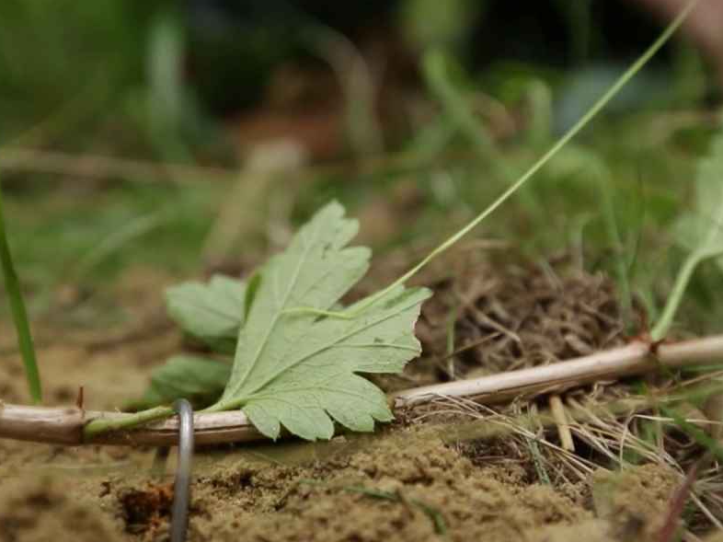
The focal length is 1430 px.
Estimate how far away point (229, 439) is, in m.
0.29
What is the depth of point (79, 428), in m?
0.29
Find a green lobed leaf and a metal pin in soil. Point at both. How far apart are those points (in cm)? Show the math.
Green lobed leaf: pixel (314, 343), depth: about 30.1 cm
Metal pin in soil: pixel (181, 486), depth: about 27.9 cm
Difference across the image: about 3.7 cm
Depth difference = 30.1 - 27.9 = 2.2 cm
Distance = sqrt(difference across the image^2 + depth difference^2) = sqrt(3.7^2 + 2.2^2) = 4.3 cm
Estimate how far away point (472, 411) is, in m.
0.30
